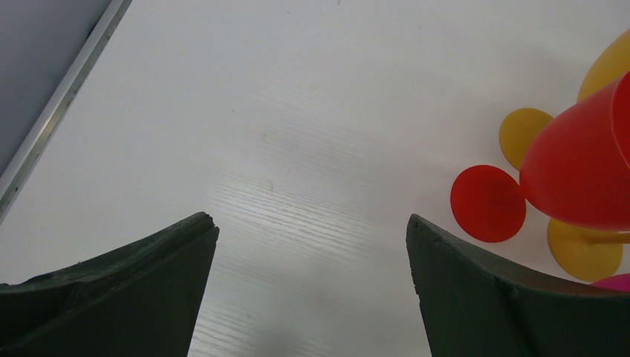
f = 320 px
I need the approach-axis distance from the fingertips to the red cup at column 576, row 161. Give it in centimetres. Round it.
3 centimetres

Tell me whether the red cup at column 576, row 161 is left or right of the end effector.
right

